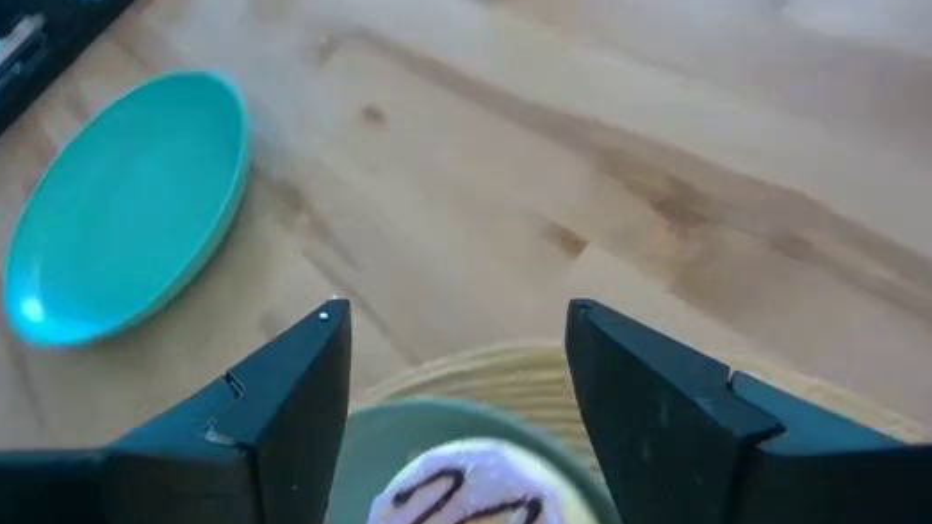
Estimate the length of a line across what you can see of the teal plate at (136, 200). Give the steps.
Physical size ≈ 19.3 cm
Edges: (24, 337), (232, 88)
Apparent size = √((232 − 24)² + (337 − 88)²) = 324 px
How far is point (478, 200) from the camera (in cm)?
28.0
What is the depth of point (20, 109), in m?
0.548
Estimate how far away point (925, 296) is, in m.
0.188
